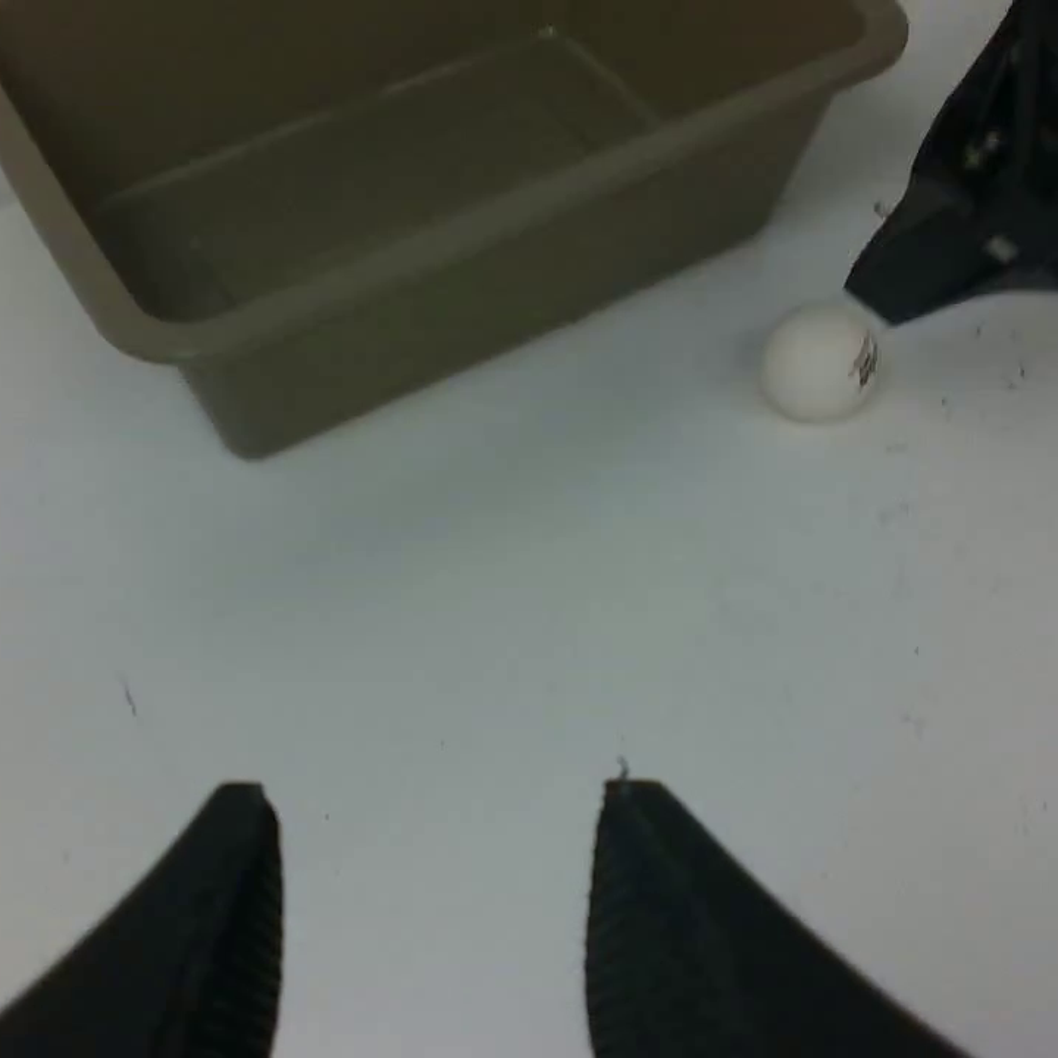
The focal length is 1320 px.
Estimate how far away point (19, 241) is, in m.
0.558
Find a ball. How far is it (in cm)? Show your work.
Location: (822, 343)
Opposite edges: (819, 304), (819, 422)
Span in the image = 422 - 304 = 118 px
Physical span ≈ 4.1 cm
Depth = focal length · physical span / span in the image = 1320 · 4.1 / 118 = 45.9 cm
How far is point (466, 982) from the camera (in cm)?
36.4
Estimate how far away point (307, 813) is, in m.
0.396
